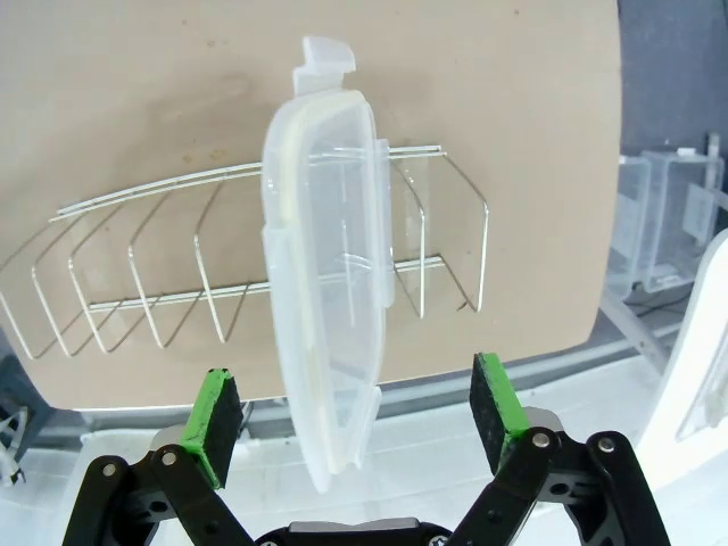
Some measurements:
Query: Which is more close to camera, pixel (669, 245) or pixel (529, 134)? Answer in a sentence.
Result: Of the two, pixel (669, 245) and pixel (529, 134), the one nearest the camera is pixel (529, 134).
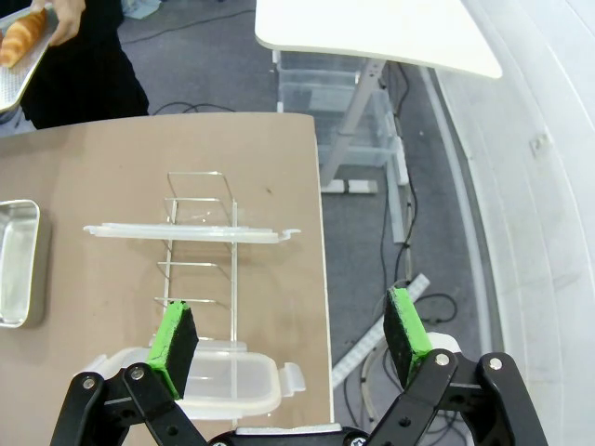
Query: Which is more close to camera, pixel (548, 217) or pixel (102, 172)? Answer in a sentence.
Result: Of the two, pixel (548, 217) and pixel (102, 172), the one nearest the camera is pixel (102, 172).
